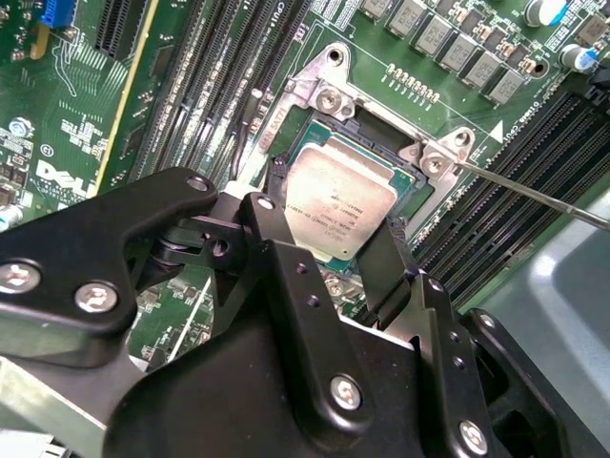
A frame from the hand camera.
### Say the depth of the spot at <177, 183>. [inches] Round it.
Looks like 4 in.

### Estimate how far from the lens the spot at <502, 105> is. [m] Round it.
About 0.13 m.

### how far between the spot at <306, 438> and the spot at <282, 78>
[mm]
Straight line: 112 mm.

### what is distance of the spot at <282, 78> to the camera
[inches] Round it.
Roughly 5 in from the viewpoint.

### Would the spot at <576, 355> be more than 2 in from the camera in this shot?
Yes

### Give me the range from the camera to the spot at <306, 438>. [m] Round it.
Somewhere near 0.06 m.

